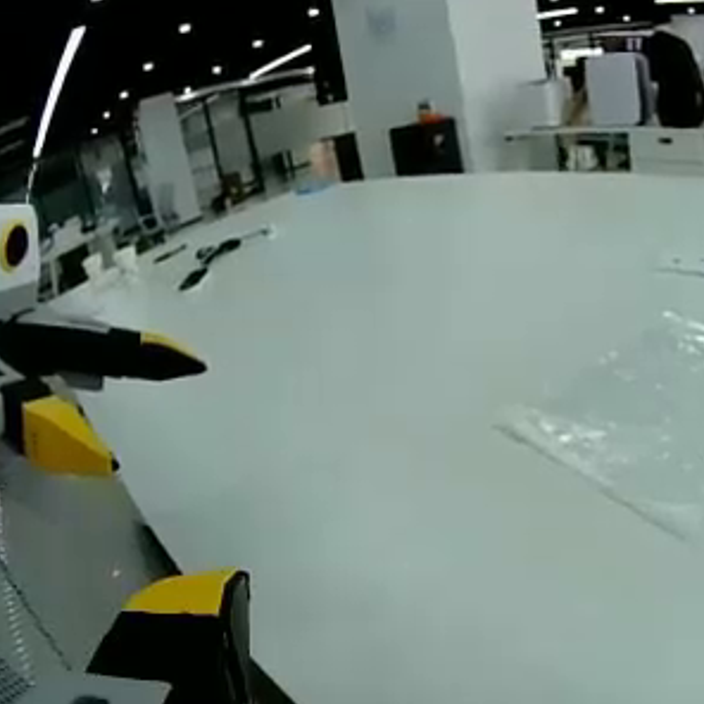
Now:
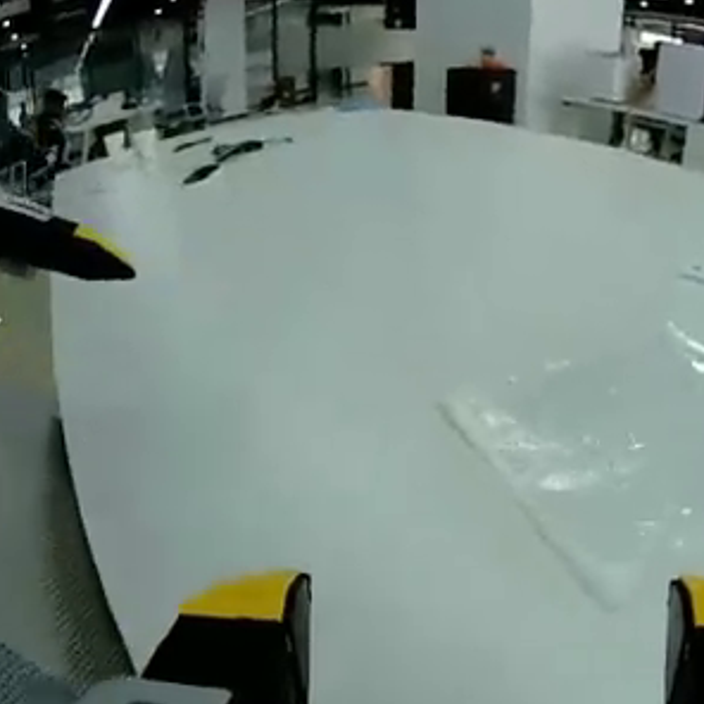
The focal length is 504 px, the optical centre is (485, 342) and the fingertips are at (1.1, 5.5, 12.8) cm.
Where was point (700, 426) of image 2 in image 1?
out of view
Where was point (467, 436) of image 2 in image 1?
[531, 443]
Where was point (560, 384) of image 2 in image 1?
[585, 382]
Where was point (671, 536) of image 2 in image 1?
out of view
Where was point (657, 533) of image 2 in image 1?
out of view
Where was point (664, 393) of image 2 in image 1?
[679, 370]
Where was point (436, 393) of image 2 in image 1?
[490, 416]
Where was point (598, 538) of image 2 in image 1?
[661, 491]
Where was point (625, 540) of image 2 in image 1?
[684, 488]
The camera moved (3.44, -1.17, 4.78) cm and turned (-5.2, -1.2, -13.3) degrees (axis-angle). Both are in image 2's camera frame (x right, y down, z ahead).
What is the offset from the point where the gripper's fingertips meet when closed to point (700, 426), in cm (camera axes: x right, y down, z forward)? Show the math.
In image 1: out of view, so can't triangulate
Estimated depth ~ 31.1 cm
Right of the camera ~ 14.3 cm
Down from the camera ~ 5.6 cm
From the fingertips = (right, down, depth) - fingertips = (14.3, 5.6, 31.1) - (1.1, 5.5, 12.8) = (13.2, 0.1, 18.3) cm
Is that point where the fingertips would close? no
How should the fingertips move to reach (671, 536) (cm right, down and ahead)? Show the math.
In image 1: out of view, so can't triangulate
Estimated depth ~ 23.7 cm
Right of the camera ~ 9.8 cm
Down from the camera ~ 10.1 cm
From the fingertips = (right, down, depth) - fingertips = (9.8, 10.1, 23.7) - (1.1, 5.5, 12.8) = (8.7, 4.6, 10.9) cm
Is that point where the fingertips would close? no
